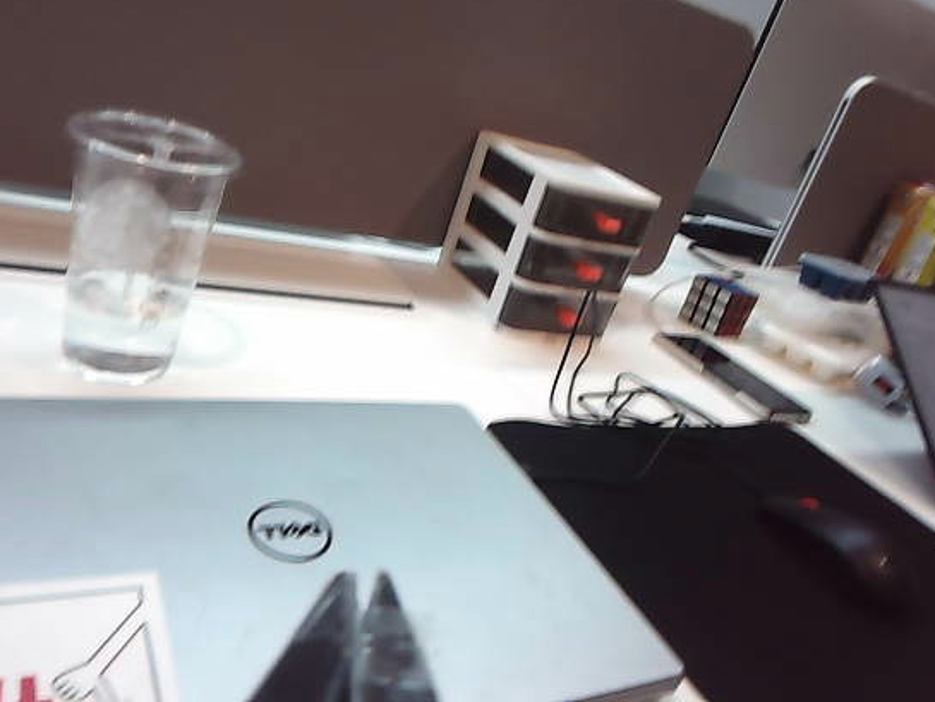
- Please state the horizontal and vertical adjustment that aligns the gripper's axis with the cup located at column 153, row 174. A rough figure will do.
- 147mm to the left, 68mm down
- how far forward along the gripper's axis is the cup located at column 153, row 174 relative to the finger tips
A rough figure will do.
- 329mm
